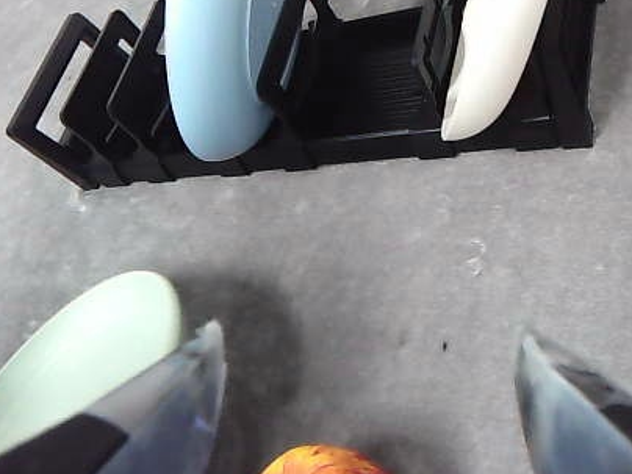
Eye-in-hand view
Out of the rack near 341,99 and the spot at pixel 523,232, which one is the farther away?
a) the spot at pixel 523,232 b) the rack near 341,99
b
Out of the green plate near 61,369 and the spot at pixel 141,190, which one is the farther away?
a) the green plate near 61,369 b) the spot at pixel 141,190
b
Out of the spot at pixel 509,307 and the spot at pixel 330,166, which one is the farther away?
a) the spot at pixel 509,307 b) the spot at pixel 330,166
b
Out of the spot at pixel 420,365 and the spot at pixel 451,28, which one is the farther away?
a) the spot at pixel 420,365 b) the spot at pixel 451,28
b
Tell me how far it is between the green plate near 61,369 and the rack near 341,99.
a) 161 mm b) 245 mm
b
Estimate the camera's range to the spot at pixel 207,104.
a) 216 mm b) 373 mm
b
